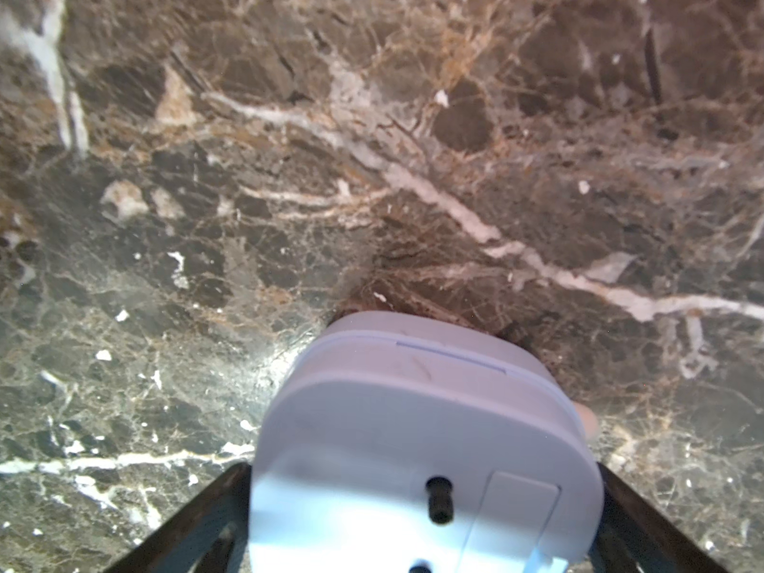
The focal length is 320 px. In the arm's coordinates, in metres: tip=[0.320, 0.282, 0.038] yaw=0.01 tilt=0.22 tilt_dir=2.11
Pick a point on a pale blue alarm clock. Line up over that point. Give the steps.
Pale blue alarm clock: pixel (420, 436)
Spot straight below the gripper: (415, 477)
Error right in the image ≈ 0.003 m
Error up in the image ≈ 0.026 m
Image right, in the arm's axes = (cos(yaw), sin(yaw)) = (cos(0.01), sin(0.01)) = (1.000, 0.010)
Image up, in the arm's axes = (-sin(yaw), cos(yaw)) = (-0.010, 1.000)
Move = error right · image right + error up · image up = 0.003 · (1.000, 0.010) + 0.026 · (-0.010, 1.000) = (0.003, 0.026) m
New position = tip + move = (0.320, 0.282) + (0.003, 0.026) = (0.323, 0.308) m
Length of the move = √(0.003² + 0.026²) = 0.026 m
Already lined up (within 0.02 m)? 0.026 ≥ 0.02, so no
